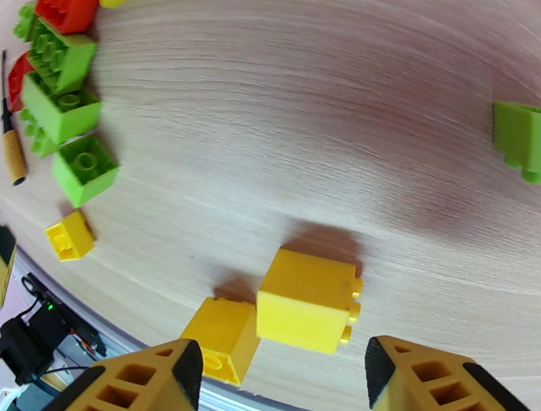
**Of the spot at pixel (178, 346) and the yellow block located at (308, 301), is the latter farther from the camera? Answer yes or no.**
Yes

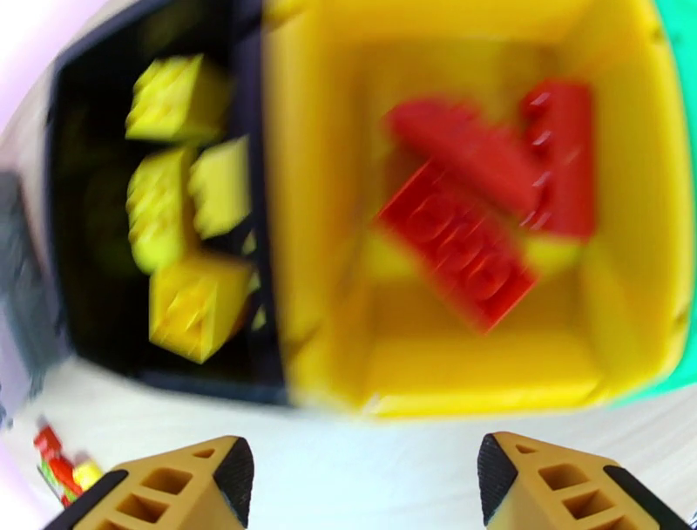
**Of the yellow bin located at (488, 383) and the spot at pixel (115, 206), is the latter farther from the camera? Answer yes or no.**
Yes

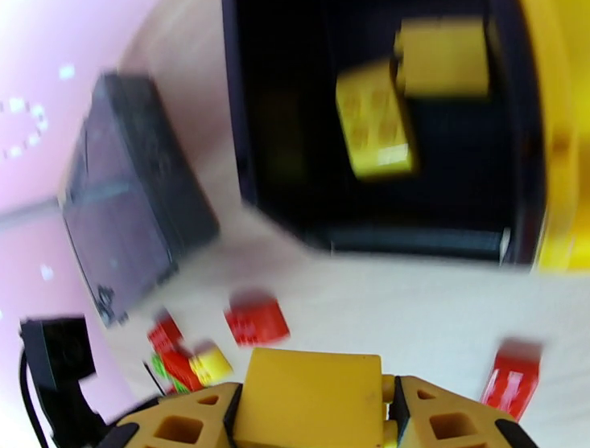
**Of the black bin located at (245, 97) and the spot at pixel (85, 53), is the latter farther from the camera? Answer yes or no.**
Yes

